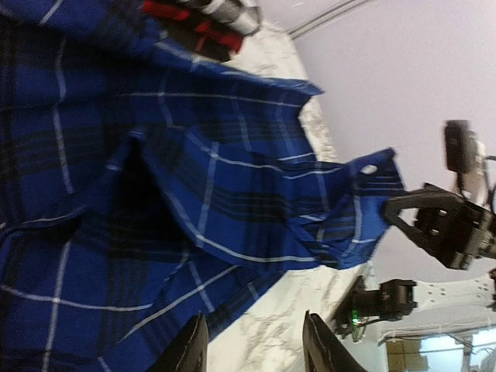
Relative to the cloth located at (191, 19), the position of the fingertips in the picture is lower.
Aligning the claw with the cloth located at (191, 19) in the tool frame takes 76 millimetres left and 166 millimetres up.
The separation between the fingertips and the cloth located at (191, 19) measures 323 millimetres.
